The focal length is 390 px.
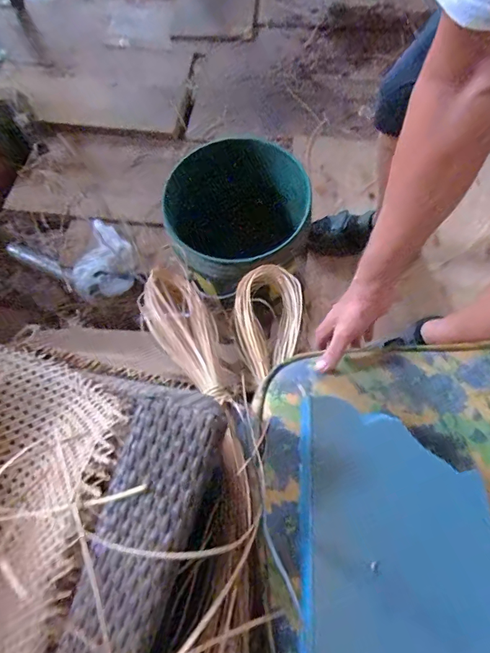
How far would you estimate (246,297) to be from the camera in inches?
24.74

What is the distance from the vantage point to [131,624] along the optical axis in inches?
13.23

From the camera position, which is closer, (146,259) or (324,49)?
(146,259)

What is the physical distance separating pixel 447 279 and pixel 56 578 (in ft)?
3.471

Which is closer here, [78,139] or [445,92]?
[445,92]

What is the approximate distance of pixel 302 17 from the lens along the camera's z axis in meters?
1.325

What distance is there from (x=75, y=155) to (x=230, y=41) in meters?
0.675

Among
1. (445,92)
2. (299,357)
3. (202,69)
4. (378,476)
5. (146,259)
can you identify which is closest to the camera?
(445,92)

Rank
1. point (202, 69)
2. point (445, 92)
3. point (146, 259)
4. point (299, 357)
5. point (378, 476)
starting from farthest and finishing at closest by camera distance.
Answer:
1. point (202, 69)
2. point (146, 259)
3. point (299, 357)
4. point (378, 476)
5. point (445, 92)

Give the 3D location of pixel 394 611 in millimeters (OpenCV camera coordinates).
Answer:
(158, 301, 407)

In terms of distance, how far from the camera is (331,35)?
4.309 feet

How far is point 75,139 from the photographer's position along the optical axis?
45.78 inches

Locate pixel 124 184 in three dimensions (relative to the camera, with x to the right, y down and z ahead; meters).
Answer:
(-0.350, -0.414, 1.124)

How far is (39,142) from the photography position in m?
1.133

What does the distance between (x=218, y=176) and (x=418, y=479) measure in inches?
25.06

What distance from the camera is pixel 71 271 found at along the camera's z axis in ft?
3.576

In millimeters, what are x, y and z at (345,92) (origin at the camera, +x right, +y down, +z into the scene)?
(324, -759, 1245)

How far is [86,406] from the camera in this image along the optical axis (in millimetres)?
521

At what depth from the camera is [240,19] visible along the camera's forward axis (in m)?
1.336

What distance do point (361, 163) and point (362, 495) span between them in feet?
3.292

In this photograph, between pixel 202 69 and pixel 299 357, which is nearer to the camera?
pixel 299 357

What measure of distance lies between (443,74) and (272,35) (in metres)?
1.269

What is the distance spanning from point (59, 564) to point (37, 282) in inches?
36.10
